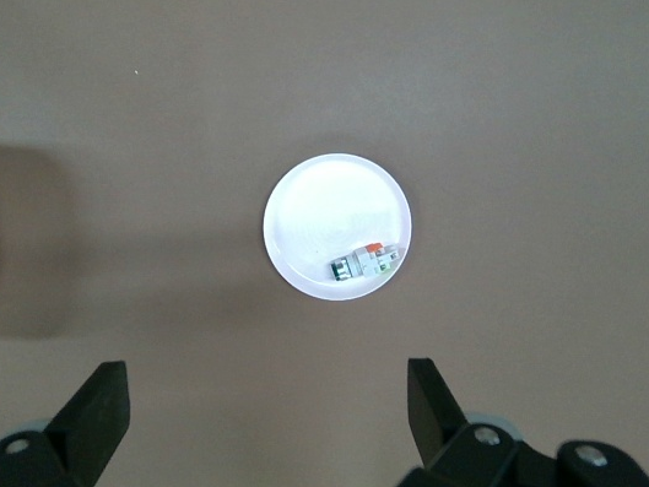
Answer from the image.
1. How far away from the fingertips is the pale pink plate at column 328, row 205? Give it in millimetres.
About 443 mm.
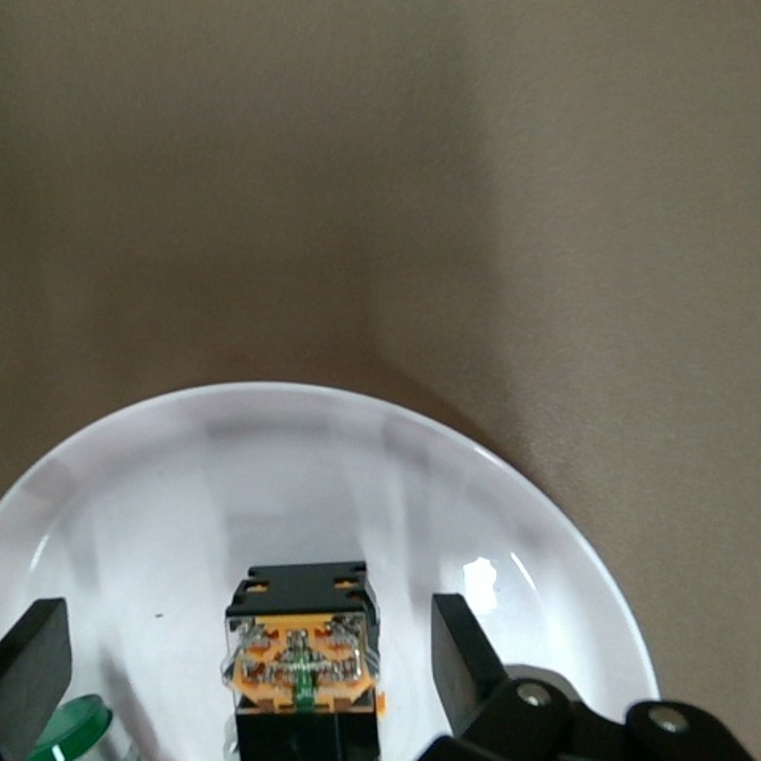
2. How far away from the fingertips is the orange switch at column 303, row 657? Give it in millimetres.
About 32 mm.
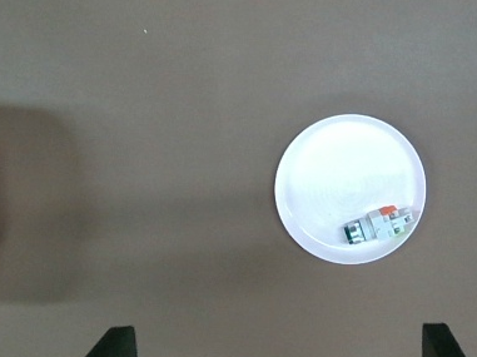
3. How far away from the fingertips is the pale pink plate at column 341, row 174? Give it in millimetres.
About 443 mm.
